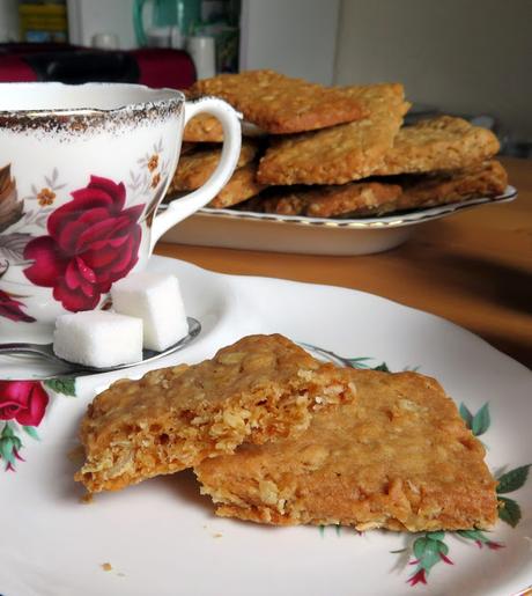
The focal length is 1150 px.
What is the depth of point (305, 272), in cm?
30.4
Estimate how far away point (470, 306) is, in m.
0.278
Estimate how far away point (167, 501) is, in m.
0.203
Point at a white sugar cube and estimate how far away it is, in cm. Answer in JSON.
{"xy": [98, 338], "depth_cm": 22.8}
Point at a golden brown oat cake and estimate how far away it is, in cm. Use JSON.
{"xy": [363, 465], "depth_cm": 20.4}
